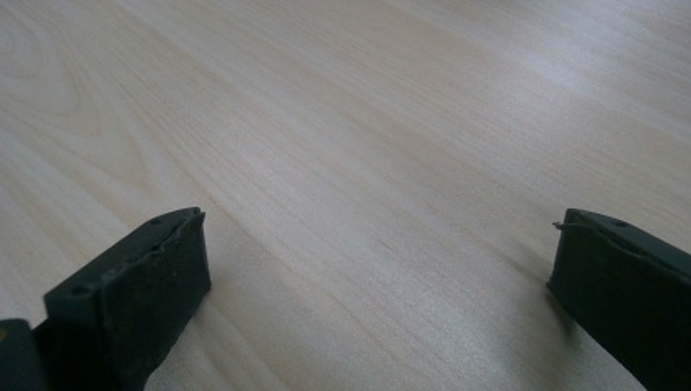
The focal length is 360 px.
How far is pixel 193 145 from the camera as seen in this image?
0.395 ft

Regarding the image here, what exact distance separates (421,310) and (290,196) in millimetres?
51

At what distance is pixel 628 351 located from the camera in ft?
0.214

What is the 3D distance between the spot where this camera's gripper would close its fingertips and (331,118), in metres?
0.040

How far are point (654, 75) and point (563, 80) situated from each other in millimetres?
37

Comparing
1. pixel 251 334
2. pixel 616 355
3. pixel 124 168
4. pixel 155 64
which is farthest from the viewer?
pixel 155 64

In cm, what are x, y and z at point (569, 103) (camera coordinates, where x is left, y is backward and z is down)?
(-8.3, -13.1, -3.4)

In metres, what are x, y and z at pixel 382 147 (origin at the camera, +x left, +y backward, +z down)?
(-0.013, -0.120, -0.016)

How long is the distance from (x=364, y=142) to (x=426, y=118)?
2.5 centimetres

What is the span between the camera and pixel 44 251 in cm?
10.1

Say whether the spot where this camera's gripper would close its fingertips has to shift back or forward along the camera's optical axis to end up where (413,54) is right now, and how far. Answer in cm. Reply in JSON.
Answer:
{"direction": "forward", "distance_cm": 3.2}

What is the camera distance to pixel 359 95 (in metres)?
0.133

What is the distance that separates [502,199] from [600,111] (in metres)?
0.058

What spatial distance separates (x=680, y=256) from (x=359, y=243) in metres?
0.068

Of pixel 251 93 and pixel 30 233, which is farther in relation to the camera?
pixel 251 93

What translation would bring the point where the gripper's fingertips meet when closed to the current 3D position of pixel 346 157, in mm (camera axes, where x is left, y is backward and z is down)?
(8, -6, -19)

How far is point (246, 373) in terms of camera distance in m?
0.086

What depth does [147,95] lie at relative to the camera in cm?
13.2

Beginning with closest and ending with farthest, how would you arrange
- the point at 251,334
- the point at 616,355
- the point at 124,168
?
the point at 616,355 < the point at 251,334 < the point at 124,168

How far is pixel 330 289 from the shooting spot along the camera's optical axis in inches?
3.79

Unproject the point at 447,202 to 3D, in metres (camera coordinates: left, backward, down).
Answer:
(-0.032, -0.110, 0.002)

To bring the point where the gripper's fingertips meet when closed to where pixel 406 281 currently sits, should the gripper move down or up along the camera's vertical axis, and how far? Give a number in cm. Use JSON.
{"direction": "down", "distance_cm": 1.7}

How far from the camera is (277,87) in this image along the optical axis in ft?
0.442

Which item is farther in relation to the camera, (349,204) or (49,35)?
(49,35)

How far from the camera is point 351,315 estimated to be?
0.093 metres

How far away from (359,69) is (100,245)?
0.351 feet

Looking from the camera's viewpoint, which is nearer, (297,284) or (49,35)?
(297,284)
